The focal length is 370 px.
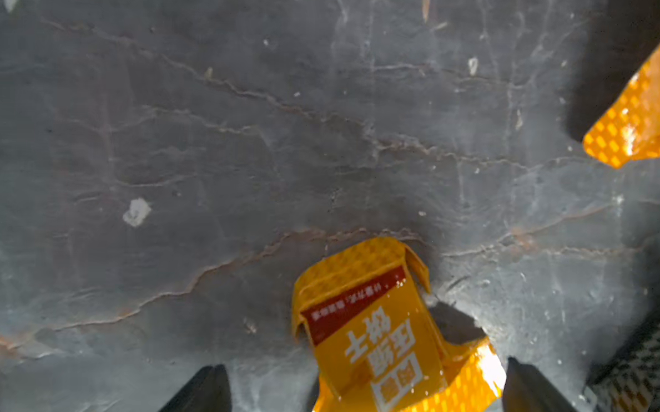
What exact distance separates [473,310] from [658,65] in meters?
0.086

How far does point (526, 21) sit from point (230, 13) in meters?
0.087

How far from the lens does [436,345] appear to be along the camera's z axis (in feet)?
0.342

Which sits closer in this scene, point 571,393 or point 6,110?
point 6,110

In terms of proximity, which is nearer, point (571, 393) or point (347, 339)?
point (347, 339)

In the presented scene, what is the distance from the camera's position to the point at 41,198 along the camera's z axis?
110mm

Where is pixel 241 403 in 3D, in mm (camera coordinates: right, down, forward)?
(-28, 59, 127)

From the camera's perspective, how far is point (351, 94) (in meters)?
0.108

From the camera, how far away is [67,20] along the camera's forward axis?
0.100 meters

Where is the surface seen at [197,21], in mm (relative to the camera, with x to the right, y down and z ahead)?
(-36, -48, 102)

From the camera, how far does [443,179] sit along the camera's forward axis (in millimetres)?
115

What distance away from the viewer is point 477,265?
121 mm

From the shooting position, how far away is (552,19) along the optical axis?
0.106m

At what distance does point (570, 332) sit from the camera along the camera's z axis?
0.421 feet

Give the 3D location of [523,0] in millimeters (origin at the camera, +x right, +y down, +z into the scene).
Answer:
(59, -58, 104)

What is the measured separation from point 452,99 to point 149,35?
87 millimetres

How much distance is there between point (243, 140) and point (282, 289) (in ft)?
0.146

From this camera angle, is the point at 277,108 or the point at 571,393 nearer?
the point at 277,108

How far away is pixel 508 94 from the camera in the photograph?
0.110m

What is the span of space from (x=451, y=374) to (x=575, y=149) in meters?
0.080

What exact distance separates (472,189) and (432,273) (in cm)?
2.9
